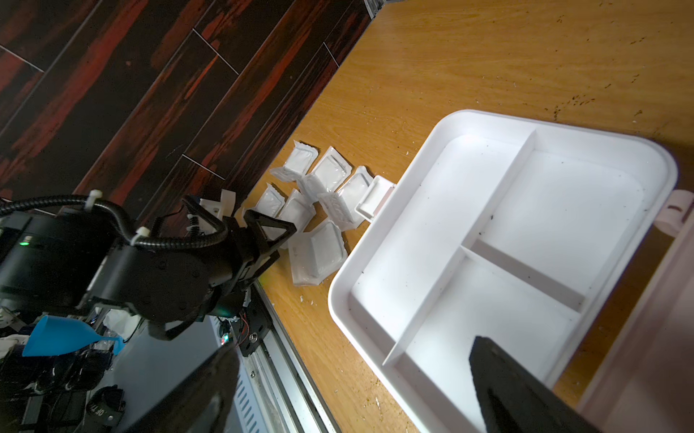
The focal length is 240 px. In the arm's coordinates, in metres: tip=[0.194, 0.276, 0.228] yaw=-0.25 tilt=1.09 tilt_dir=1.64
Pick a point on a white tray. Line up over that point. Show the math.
White tray: at (495, 248)
Going straight down, the gripper lands at: (433, 361)
Offset right in the image ≈ 0.061 m
Offset up in the image ≈ 0.070 m
Image right, in the arm's axes = (cos(yaw), sin(yaw)) = (cos(-0.25), sin(-0.25)) = (0.969, -0.247)
Image up, in the arm's axes = (-sin(yaw), cos(yaw)) = (0.247, 0.969)
Move = offset right × image right + offset up × image up = 0.061 × (0.969, -0.247) + 0.070 × (0.247, 0.969) = (0.076, 0.053) m
Target = tip + move = (0.194, 0.276) + (0.076, 0.053) = (0.270, 0.329) m
Length of the move = √(0.076² + 0.053²) = 0.093 m
Lined up to begin with (within 0.02 m)? 0.093 ≥ 0.02, so no
